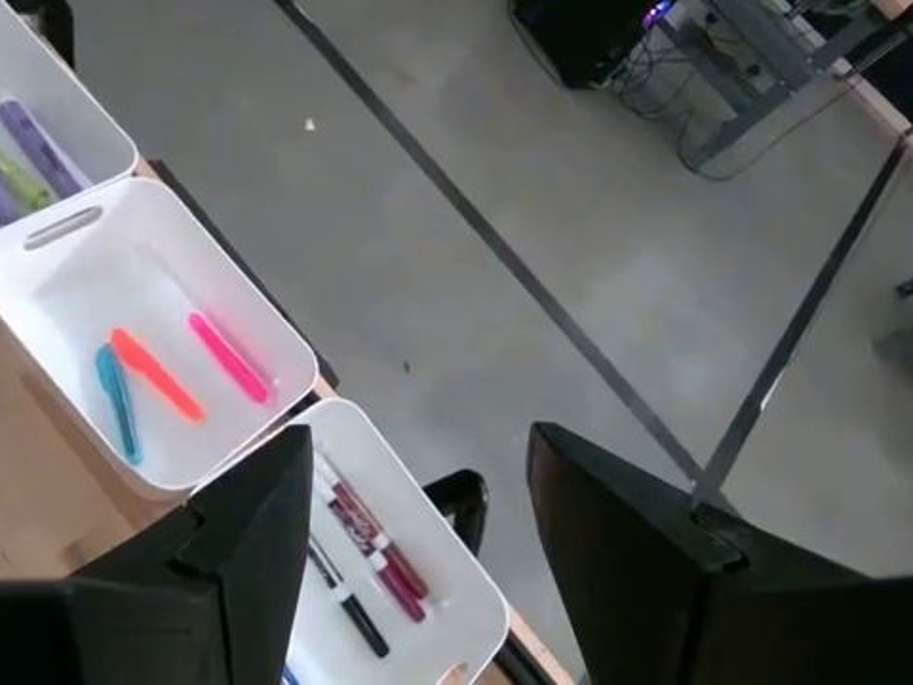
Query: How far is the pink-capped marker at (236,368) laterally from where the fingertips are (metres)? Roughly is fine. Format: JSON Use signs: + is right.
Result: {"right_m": -0.11}
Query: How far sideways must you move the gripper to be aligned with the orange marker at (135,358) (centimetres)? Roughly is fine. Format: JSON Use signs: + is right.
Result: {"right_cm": -18}
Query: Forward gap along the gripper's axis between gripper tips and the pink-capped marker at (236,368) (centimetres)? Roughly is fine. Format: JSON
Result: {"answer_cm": 34}
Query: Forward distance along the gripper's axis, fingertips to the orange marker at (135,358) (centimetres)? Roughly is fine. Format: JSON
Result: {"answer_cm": 32}
